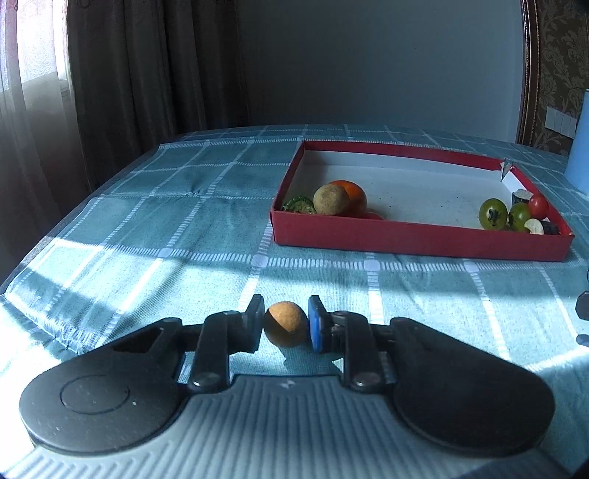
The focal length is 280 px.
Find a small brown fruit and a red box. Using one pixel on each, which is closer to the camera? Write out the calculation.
Small brown fruit: pixel (285, 322), depth ≈ 12.5 cm
Red box: pixel (419, 242), depth ≈ 20.2 cm
Compare the depths: 12.5 < 20.2
Closer: small brown fruit
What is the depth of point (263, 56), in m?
1.055
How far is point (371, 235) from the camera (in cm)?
20.7
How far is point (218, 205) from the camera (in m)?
0.297
